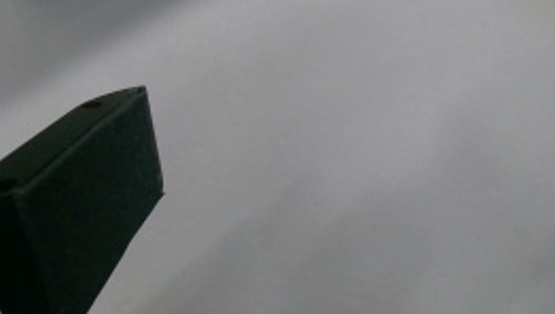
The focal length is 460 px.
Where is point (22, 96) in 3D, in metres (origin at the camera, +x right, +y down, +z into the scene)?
(-0.085, -0.021, 0.165)

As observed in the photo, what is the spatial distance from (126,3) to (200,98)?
55mm

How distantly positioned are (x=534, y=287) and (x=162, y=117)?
0.12 m

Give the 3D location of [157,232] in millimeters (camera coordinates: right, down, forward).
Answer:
(-34, 21, 140)

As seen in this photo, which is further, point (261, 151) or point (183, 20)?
point (183, 20)

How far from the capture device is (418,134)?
0.14 meters

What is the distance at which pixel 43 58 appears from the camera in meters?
0.17

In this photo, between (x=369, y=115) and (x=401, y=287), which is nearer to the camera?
(x=401, y=287)

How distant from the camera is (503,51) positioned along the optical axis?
0.505ft

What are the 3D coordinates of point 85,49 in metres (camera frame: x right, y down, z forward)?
(-0.068, -0.039, 0.171)

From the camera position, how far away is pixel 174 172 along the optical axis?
0.482ft

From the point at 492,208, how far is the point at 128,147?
0.335ft

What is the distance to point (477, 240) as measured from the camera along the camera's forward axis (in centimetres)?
12.8

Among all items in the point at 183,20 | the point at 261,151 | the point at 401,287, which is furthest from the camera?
the point at 183,20

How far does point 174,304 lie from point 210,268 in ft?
0.04

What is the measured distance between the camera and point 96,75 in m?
0.17

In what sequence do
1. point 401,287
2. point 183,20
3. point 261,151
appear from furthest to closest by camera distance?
point 183,20 → point 261,151 → point 401,287

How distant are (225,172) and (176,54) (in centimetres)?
5.1

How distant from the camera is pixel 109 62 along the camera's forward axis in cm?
16.8

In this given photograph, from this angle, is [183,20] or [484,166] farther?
[183,20]

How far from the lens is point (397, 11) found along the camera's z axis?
16.6cm

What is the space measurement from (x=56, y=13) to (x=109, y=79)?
0.131ft

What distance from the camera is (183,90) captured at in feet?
0.53
